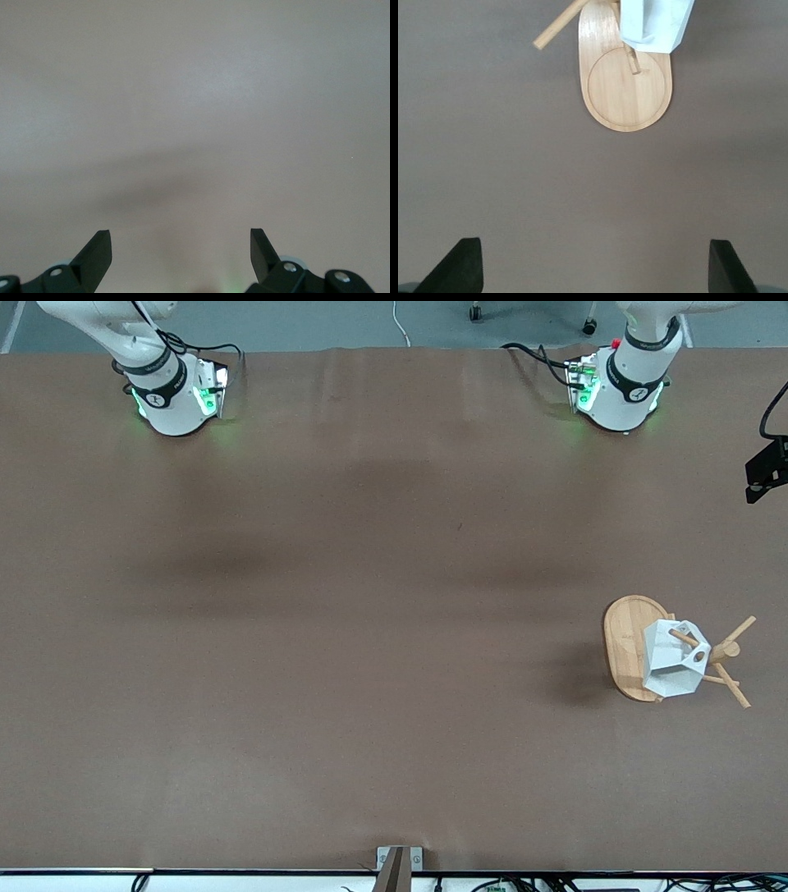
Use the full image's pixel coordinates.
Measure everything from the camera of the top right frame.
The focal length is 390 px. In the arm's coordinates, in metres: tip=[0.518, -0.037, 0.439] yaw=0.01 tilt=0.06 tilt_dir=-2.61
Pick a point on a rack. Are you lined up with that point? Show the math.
Rack: pixel (622, 87)
Spot straight below the gripper: (628, 123)
Offset right in the image ≈ -0.008 m
Offset up in the image ≈ 0.054 m
Image right, in the arm's axes = (cos(yaw), sin(yaw)) = (cos(0.01), sin(0.01)) = (1.000, 0.010)
Image up, in the arm's axes = (-sin(yaw), cos(yaw)) = (-0.010, 1.000)
Move = offset right · image right + offset up · image up = -0.008 · (1.000, 0.010) + 0.054 · (-0.010, 1.000) = (-0.009, 0.054) m
Target = tip + move = (0.518, -0.037) + (-0.009, 0.054) = (0.509, 0.017) m
Distance to move = √((-0.009)² + 0.054²) = 0.055 m
Lined up (within 0.02 m)? 0.055 ≥ 0.02, so no
